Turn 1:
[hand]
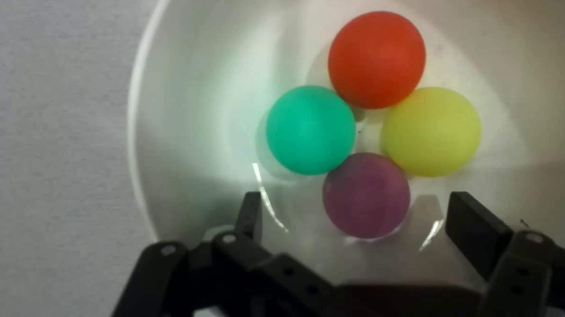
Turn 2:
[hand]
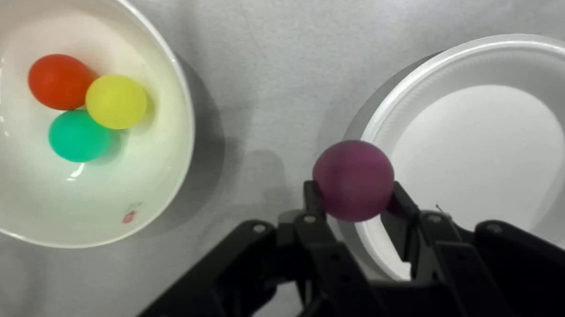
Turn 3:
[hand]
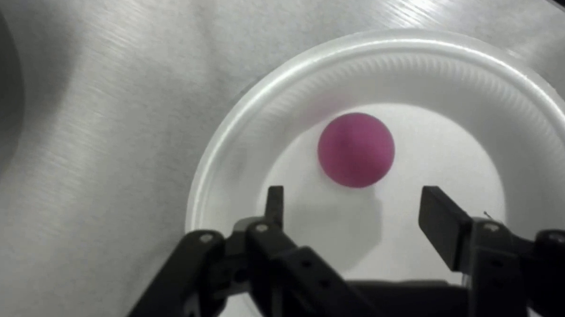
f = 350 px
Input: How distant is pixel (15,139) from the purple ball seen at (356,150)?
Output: The Euclidean distance from the purple ball seen at (356,150) to pixel (15,139) measures 19.6 cm.
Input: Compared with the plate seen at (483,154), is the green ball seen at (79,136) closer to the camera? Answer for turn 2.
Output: Yes.
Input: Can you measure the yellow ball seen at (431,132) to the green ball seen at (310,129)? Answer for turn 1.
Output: The yellow ball seen at (431,132) and the green ball seen at (310,129) are 5.1 cm apart.
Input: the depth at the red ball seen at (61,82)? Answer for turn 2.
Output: From the lens, the red ball seen at (61,82) is about 23.6 cm away.
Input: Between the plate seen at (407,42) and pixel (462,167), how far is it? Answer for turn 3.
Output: The estimated distance from the plate seen at (407,42) to pixel (462,167) is 8.7 cm.
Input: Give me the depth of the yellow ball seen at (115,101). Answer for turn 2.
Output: The camera sees the yellow ball seen at (115,101) at a depth of 24.6 cm.
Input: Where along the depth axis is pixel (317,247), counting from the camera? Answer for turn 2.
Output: From where the picture was taken, pixel (317,247) is about 10.3 cm away.
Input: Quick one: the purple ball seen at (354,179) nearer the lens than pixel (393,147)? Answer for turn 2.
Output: Yes.
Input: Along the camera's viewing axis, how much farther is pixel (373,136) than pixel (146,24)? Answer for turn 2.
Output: Pixel (373,136) is more remote from the camera than pixel (146,24) by 7.1 cm.
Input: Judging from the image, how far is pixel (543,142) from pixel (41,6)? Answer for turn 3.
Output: Going straight from pixel (543,142) to pixel (41,6) covers 27.8 cm.
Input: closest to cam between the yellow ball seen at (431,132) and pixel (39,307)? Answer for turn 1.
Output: Between the yellow ball seen at (431,132) and pixel (39,307), the one that comes first in depth is the yellow ball seen at (431,132).
